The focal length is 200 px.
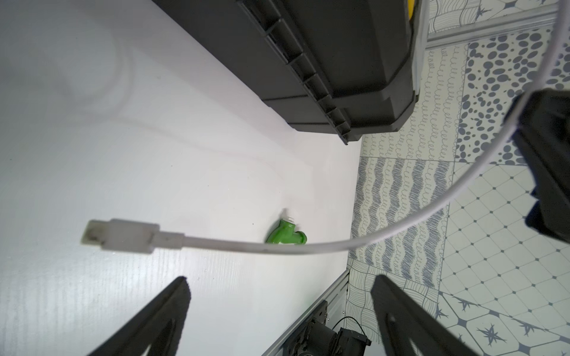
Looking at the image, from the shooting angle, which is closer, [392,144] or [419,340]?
[419,340]

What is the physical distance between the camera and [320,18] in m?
0.137

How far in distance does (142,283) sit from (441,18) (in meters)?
0.816

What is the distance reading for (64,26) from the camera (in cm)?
13.1

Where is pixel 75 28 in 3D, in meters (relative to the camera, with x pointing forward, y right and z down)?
(0.135, -0.141, -0.092)

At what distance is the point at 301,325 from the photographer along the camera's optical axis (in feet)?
1.453

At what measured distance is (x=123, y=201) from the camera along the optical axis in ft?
0.547

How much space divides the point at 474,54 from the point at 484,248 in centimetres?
49.5

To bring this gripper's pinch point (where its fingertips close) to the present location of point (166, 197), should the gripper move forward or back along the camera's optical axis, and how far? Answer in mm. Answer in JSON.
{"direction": "forward", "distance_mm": 97}

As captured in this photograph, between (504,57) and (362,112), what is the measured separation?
0.603 meters

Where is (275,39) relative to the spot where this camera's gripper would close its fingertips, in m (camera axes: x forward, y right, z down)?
(0.053, -0.004, -0.144)

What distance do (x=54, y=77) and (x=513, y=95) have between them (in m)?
0.835

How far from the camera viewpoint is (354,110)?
0.232 metres

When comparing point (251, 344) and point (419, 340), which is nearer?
point (419, 340)

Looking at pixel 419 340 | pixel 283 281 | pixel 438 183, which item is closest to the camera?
pixel 419 340

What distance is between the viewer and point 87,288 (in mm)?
154

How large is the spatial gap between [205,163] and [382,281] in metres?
0.194

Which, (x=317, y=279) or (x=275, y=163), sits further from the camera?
(x=317, y=279)

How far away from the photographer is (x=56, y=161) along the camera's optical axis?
13.5 cm

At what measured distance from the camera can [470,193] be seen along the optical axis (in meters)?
0.541

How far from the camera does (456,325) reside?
0.546m

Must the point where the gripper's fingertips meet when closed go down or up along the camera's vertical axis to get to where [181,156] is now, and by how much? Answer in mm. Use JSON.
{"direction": "up", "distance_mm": 67}

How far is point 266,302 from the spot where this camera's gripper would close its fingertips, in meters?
0.290

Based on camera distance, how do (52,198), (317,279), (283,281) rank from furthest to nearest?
(317,279) > (283,281) > (52,198)

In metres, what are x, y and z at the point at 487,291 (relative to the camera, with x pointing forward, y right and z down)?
(0.514, 0.532, 0.285)

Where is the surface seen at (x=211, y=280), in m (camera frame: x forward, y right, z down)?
(0.245, -0.086, 0.123)

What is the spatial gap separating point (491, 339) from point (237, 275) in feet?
2.262
